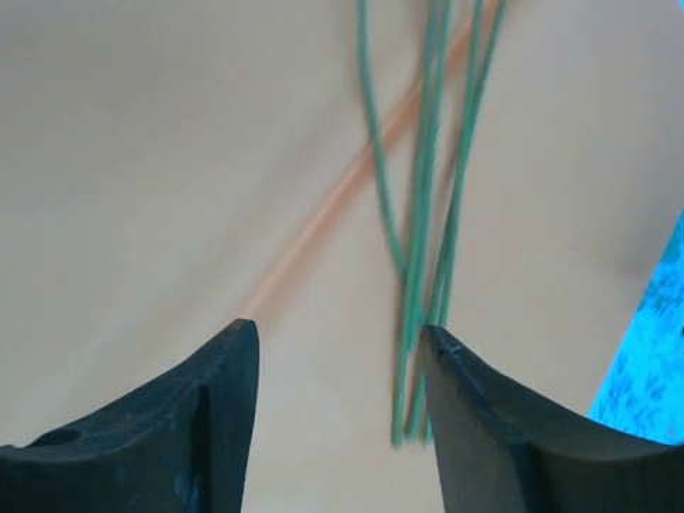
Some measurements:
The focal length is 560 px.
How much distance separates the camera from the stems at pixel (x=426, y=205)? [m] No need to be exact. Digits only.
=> 0.33
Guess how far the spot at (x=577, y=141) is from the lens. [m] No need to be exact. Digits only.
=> 0.41
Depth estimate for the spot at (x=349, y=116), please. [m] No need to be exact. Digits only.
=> 0.31
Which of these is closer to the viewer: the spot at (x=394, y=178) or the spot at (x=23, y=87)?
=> spot at (x=23, y=87)
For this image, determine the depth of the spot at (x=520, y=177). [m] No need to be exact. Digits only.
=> 0.38
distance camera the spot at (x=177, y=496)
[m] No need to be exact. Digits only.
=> 0.08
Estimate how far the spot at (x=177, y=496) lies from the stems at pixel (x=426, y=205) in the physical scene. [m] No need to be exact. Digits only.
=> 0.28
